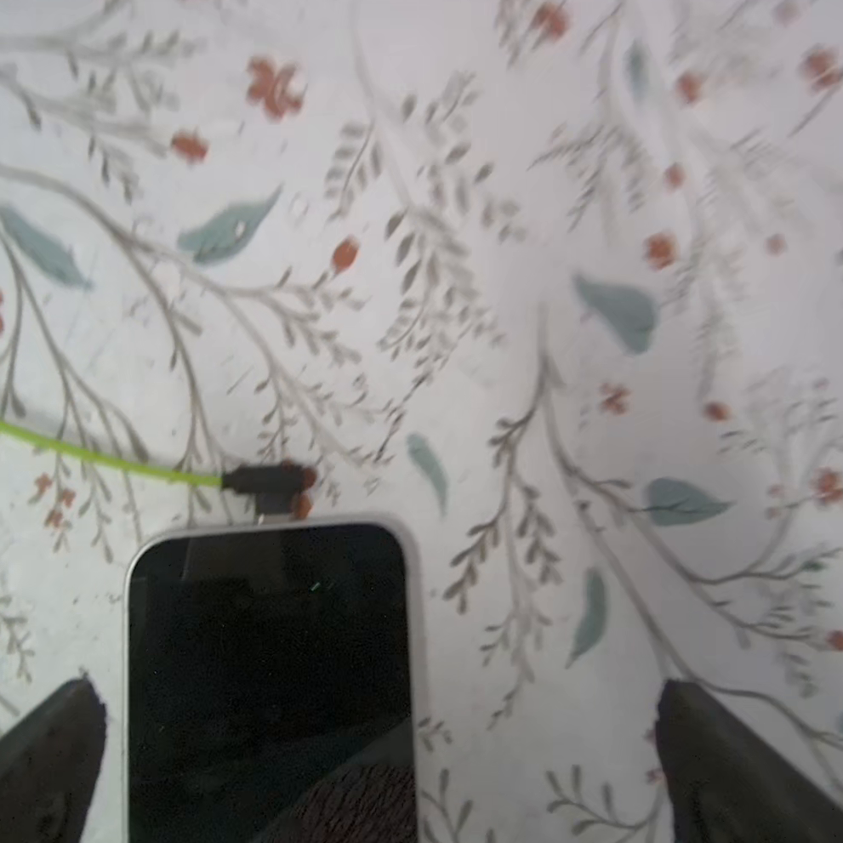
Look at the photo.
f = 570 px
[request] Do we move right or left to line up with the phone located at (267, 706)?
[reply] left
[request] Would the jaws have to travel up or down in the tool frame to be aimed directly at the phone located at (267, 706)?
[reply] down
